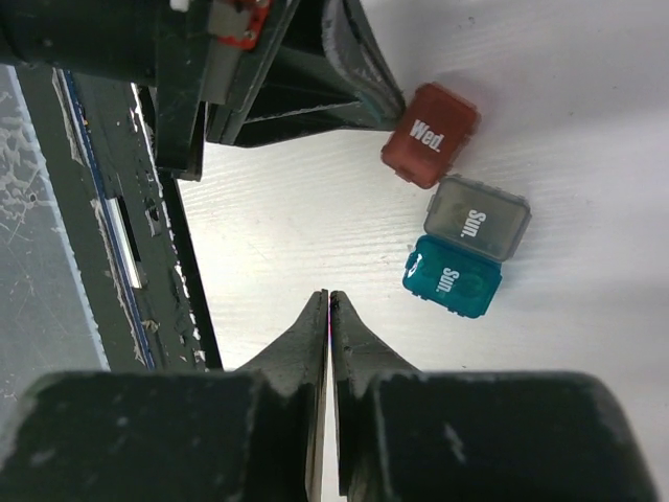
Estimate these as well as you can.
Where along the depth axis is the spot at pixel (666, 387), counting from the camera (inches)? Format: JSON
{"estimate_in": 7.0}

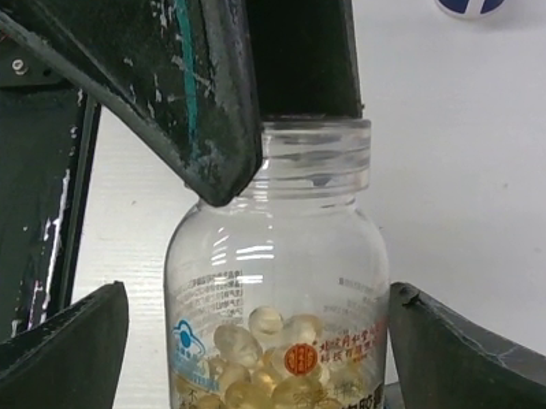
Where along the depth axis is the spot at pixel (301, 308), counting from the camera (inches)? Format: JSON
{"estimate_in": 3.9}

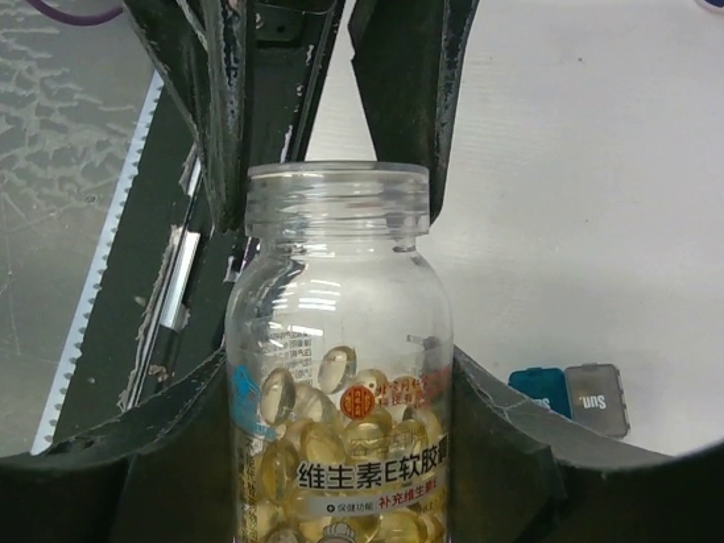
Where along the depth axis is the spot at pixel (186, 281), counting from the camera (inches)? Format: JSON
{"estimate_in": 13.9}

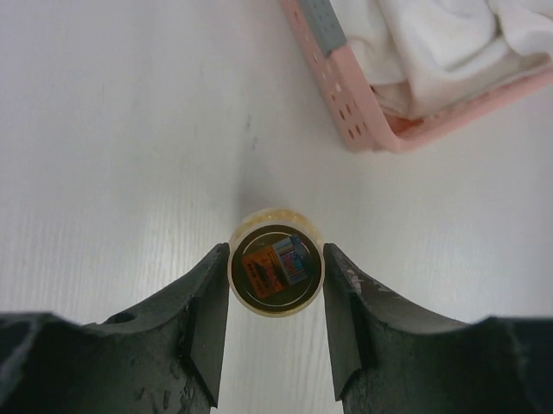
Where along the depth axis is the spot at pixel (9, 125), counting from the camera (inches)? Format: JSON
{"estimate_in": 8.9}

